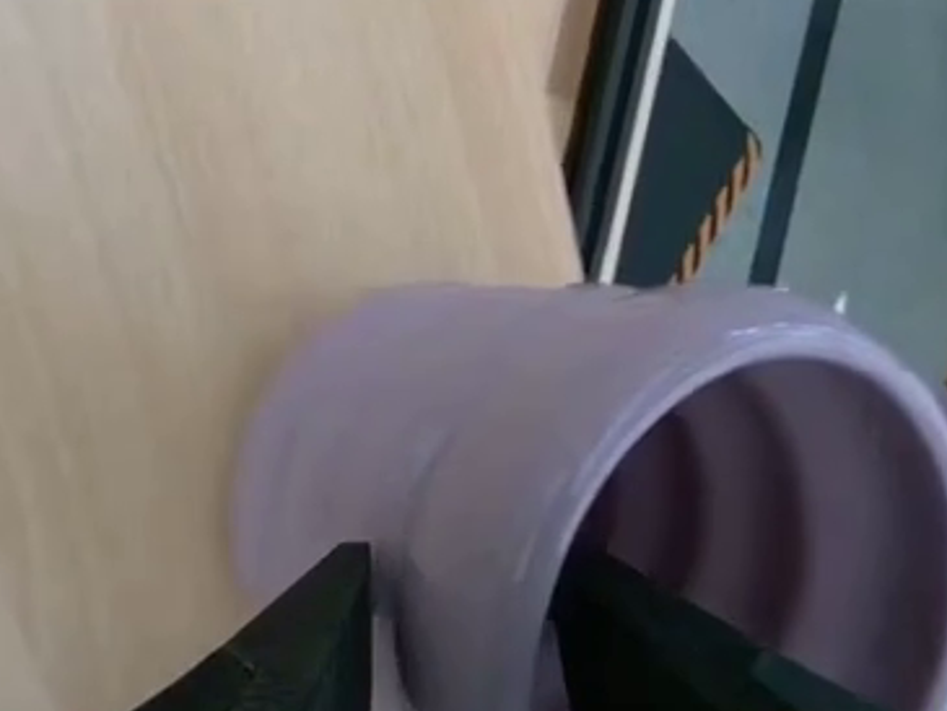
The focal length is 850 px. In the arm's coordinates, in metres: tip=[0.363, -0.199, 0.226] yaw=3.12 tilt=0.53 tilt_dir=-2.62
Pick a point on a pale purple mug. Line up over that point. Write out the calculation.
Pale purple mug: pixel (395, 457)
Going straight down, the gripper lands at: (344, 513)
Error right in the image ≈ -0.001 m
Error up in the image ≈ 0.012 m
Image right, in the arm's axes = (cos(yaw), sin(yaw)) = (cos(3.12), sin(3.12)) = (-1.000, 0.022)
Image up, in the arm's axes = (-sin(yaw), cos(yaw)) = (-0.022, -1.000)
Move = error right × image right + error up × image up = -0.001 × (-1.000, 0.022) + 0.012 × (-0.022, -1.000) = (0.001, -0.012) m
Goal = tip + move = (0.363, -0.199) + (0.001, -0.012) = (0.364, -0.211) m
Distance to move = √(0.001² + (-0.012)²) = 0.012 m
Lined up before moving (within 0.02 m)? 0.012 < 0.02, so yes
